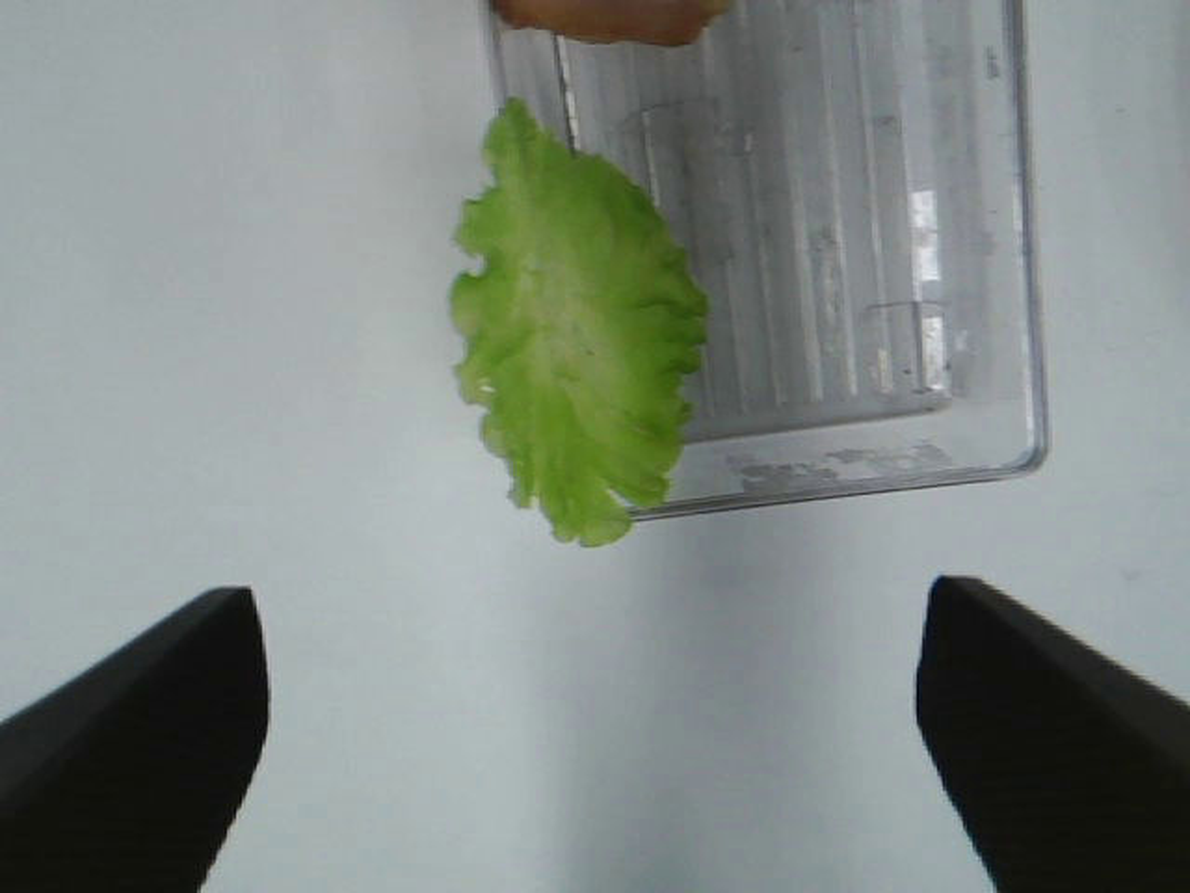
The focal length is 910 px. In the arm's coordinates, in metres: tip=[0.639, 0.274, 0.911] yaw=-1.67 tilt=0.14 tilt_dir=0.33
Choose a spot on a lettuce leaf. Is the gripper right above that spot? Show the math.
Lettuce leaf: pixel (581, 354)
Spot straight below the gripper: (611, 393)
Gap right in the image ≈ -0.009 m
Gap up in the image ≈ 0.012 m
Image right, in the arm's axes = (cos(yaw), sin(yaw)) = (cos(-1.67), sin(-1.67)) = (-0.099, -0.995)
Image up, in the arm's axes = (-sin(yaw), cos(yaw)) = (0.995, -0.099)
Move = gap right × image right + gap up × image up = -0.009 × (-0.099, -0.995) + 0.012 × (0.995, -0.099) = (0.013, 0.008) m
Target = tip + move = (0.639, 0.274) + (0.013, 0.008) = (0.652, 0.282) m
Distance to move = √(0.013² + 0.008²) = 0.015 m
Lined up (within 0.02 m)? 0.015 < 0.02, so yes
